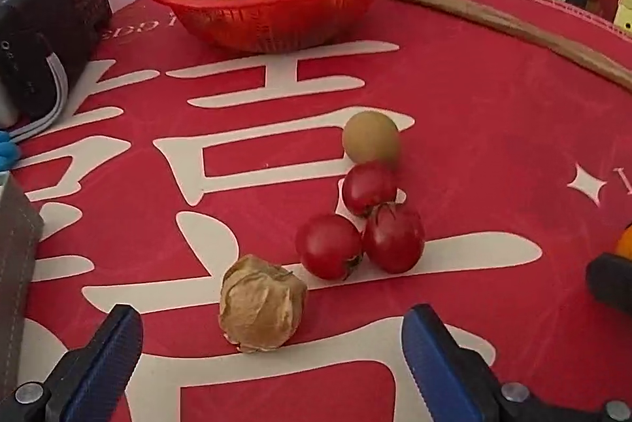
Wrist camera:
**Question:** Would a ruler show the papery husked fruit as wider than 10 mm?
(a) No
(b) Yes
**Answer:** b

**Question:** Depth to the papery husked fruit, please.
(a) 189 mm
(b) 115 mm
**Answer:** b

